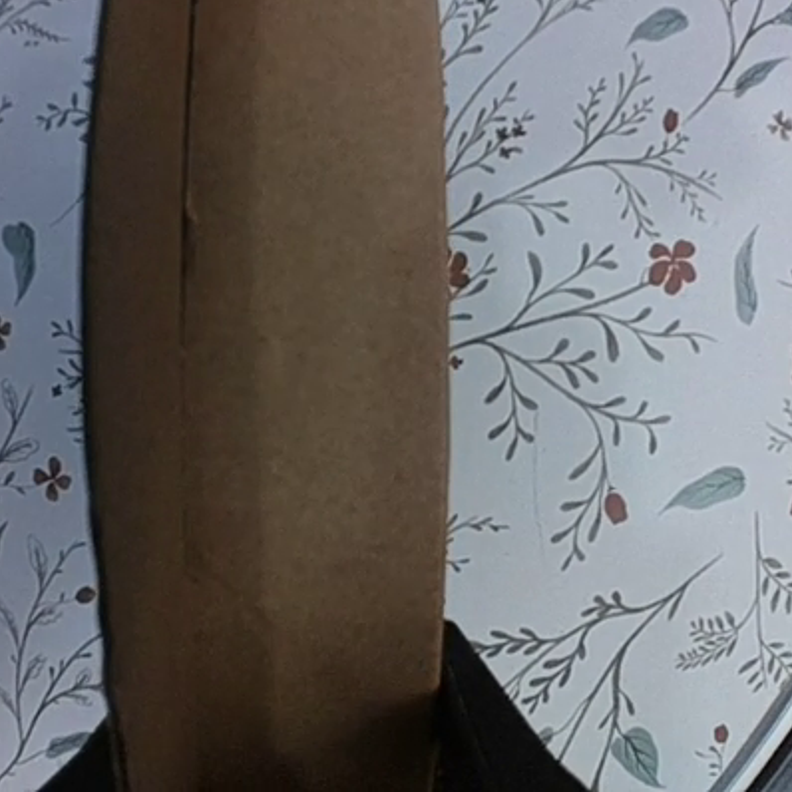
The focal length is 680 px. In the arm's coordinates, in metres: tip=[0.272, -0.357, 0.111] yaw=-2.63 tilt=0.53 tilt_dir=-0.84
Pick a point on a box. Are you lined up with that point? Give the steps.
Box: at (267, 215)
Going straight down, the gripper lands at: (315, 655)
Offset right in the picture ≈ -0.002 m
Offset up in the picture ≈ 0.060 m
Picture right, in the arm's axes = (cos(yaw), sin(yaw)) = (cos(-2.63), sin(-2.63)) = (-0.872, -0.490)
Picture up, in the arm's axes = (-sin(yaw), cos(yaw)) = (0.490, -0.872)
Move = offset right × picture right + offset up × picture up = -0.002 × (-0.872, -0.490) + 0.060 × (0.490, -0.872) = (0.031, -0.051) m
Target = tip + move = (0.272, -0.357) + (0.031, -0.051) = (0.303, -0.408) m
Distance to move = √(0.031² + (-0.051)²) = 0.060 m
Lined up (within 0.02 m)? 0.060 ≥ 0.02, so no
